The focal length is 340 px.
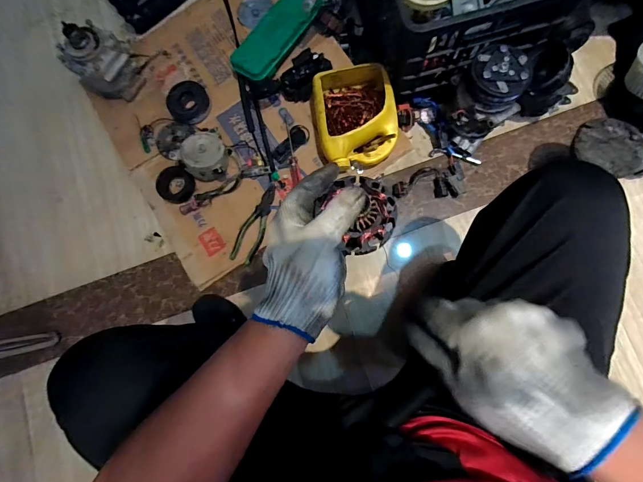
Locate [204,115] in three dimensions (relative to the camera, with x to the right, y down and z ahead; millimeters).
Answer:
(-310, -335, 902)

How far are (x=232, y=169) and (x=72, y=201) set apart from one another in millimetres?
456

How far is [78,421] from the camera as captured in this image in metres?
0.307

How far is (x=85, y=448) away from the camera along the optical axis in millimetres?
312

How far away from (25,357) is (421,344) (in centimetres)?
94.3

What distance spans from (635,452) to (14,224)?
129.3 centimetres

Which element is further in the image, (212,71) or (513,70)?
(212,71)

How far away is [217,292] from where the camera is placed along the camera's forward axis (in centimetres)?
82.1

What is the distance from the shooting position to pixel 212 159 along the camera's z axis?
81.9cm

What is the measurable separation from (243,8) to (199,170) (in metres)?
0.507

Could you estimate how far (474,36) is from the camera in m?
0.628

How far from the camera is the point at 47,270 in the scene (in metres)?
0.902

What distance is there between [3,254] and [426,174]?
116.7 cm

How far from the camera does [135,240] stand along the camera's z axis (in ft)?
2.840

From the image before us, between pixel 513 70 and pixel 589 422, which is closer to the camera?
pixel 589 422

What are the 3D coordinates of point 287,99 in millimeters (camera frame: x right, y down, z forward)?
(-86, -365, 865)

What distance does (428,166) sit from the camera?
0.831 m

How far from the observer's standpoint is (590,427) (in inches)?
7.44

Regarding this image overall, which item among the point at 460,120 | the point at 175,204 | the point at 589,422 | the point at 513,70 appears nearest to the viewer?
the point at 589,422

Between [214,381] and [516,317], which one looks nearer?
[516,317]

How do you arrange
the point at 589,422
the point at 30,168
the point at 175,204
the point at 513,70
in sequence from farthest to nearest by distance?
the point at 30,168, the point at 175,204, the point at 513,70, the point at 589,422

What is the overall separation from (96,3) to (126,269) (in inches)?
35.34

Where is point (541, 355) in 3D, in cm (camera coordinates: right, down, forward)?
(13.7, 7.1, 20.8)
